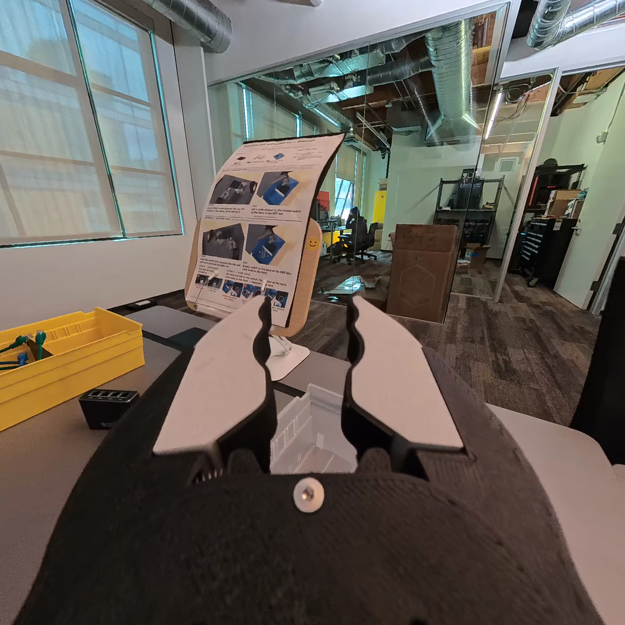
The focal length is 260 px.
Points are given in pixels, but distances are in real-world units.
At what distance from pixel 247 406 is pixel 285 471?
352mm

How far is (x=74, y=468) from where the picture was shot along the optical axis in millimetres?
375

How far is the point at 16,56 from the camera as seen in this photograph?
6.637 ft

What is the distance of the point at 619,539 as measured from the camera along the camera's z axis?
30.8cm

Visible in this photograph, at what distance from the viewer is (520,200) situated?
9.894ft

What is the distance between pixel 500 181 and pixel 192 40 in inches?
168.16

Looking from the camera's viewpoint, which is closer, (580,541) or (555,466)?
(580,541)

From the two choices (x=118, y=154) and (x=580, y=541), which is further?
(x=118, y=154)

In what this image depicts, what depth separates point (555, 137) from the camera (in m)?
4.36

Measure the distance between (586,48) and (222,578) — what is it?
166.81 inches

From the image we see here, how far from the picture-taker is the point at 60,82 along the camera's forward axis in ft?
7.41

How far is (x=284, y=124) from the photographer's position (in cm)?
487.9

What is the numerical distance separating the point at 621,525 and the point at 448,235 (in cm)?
244.2

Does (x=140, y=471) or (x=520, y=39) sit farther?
(x=520, y=39)

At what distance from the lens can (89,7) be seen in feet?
7.66

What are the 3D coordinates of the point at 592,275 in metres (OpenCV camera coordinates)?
(3.307, -0.437, 3.100)

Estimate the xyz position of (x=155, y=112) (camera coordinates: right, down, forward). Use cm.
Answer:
(-176.8, -225.3, 295.8)
